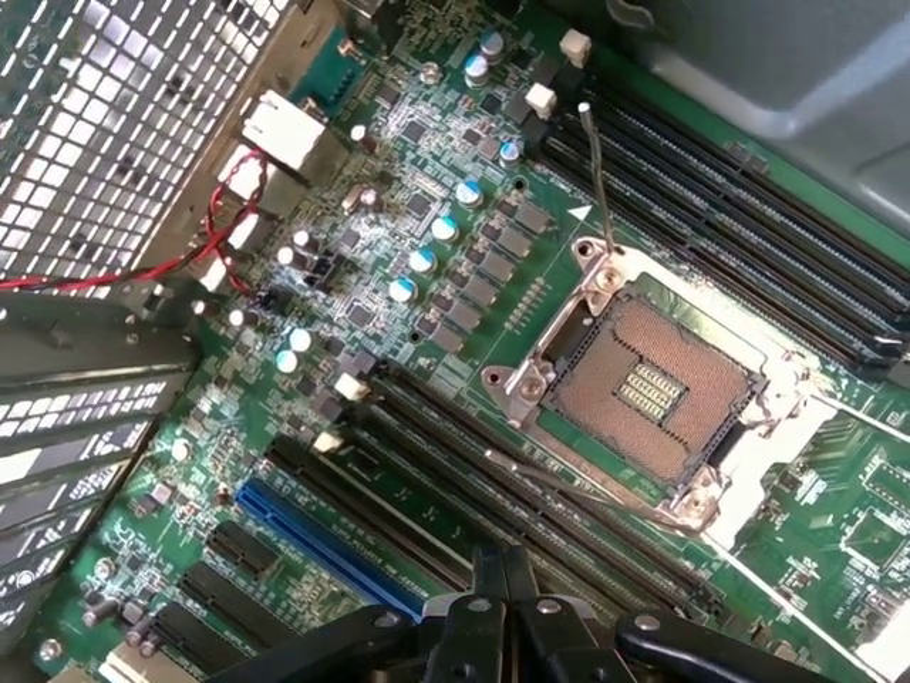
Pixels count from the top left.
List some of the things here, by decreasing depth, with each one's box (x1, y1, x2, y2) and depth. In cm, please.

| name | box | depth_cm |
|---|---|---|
| black PCIe slot | [151, 602, 247, 676] | 20.9 |
| black PCIe slot | [178, 562, 296, 652] | 20.8 |
| black RAM slot | [206, 519, 277, 578] | 20.6 |
| blue PCIe slot | [236, 478, 422, 620] | 20.4 |
| black PCIe slot | [266, 435, 472, 591] | 20.3 |
| black PCIe slot | [373, 383, 684, 609] | 20.1 |
| black PCIe slot | [358, 413, 641, 615] | 20.0 |
| CPU socket | [482, 238, 806, 531] | 19.8 |
| silver capacitor | [464, 53, 491, 87] | 19.4 |
| green computer motherboard | [28, 3, 910, 683] | 19.3 |
| black PCIe slot | [560, 121, 901, 359] | 19.3 |
| silver capacitor | [479, 28, 505, 65] | 19.2 |
| black PCIe slot | [563, 115, 900, 356] | 18.8 |
| black PCIe slot | [586, 74, 909, 293] | 18.5 |
| black PCIe slot | [543, 138, 892, 378] | 18.5 |

